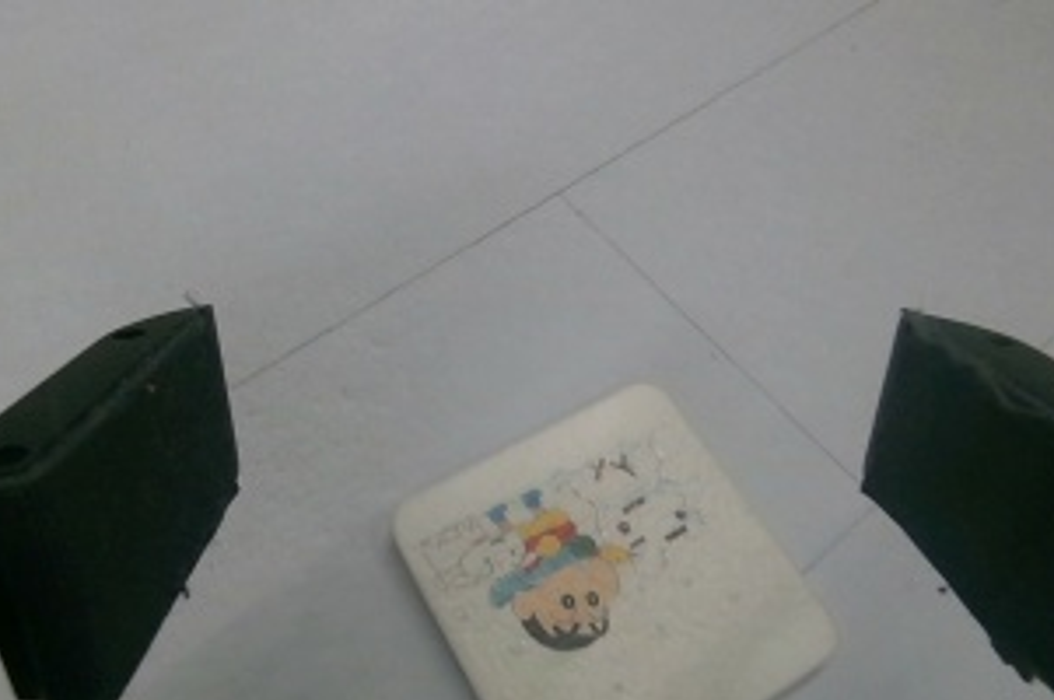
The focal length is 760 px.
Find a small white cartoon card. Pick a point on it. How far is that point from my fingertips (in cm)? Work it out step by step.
Where the fingertips would meet: pixel (534, 387), depth ≈ 10.8 cm
Small white cartoon card: pixel (632, 617), depth ≈ 12.8 cm
Forward = object depth − fingertip depth = 12.8 − 10.8 = 2.0 cm
Right of the fingertips ≈ 1.7 cm
Down from the fingertips ≈ 3.8 cm
Distance = √(forward² + right² + down²) = √(2.0² + 1.7² + 3.8²) = 4.6 cm
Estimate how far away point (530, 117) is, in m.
0.18
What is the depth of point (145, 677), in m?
0.12
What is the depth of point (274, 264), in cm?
16.1
